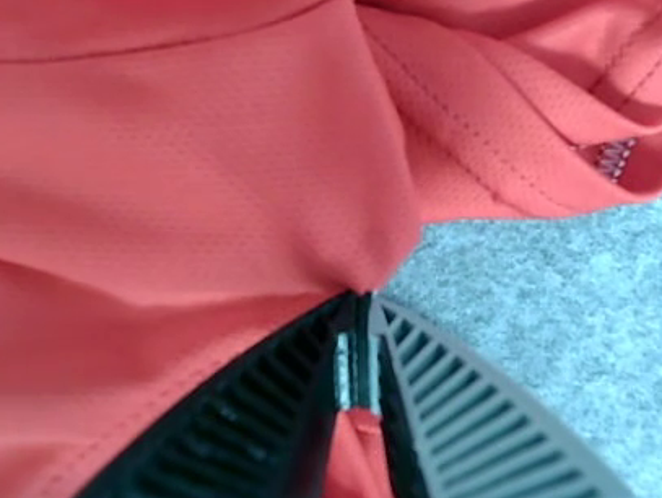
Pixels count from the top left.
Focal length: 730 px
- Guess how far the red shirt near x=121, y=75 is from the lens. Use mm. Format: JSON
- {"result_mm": 134}
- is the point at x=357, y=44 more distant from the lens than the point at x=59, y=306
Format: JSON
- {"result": false}
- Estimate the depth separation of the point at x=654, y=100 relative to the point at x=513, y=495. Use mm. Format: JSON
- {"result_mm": 45}
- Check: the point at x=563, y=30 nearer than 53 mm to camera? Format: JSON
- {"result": false}
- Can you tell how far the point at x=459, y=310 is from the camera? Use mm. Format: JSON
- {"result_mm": 159}
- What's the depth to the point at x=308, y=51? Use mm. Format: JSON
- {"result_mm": 131}
